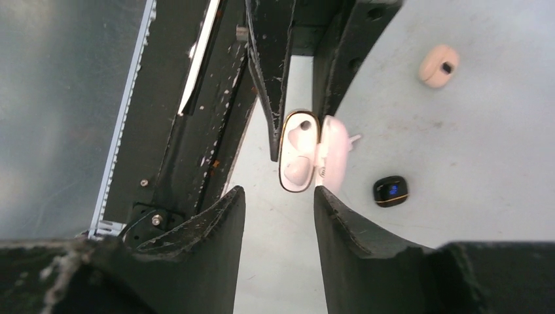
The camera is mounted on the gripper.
Tell me the distance from the viewpoint to point <273, 29>. [centimetres]
=> It's 13.3 cm away.
How far is point <144, 74> away from point <457, 123> in centimetres?
=> Around 44.9 cm.
Compared to point <216, 302>, how much farther from the lens is point <531, 60> in centimetres?
=> Around 33.0 cm, I think.
Estimate the camera's range to point <17, 142>. [centimetres]
=> Approximately 35.5 cm.
Given point <144, 74> and point <457, 123>, return the one closer to the camera.
=> point <144, 74>
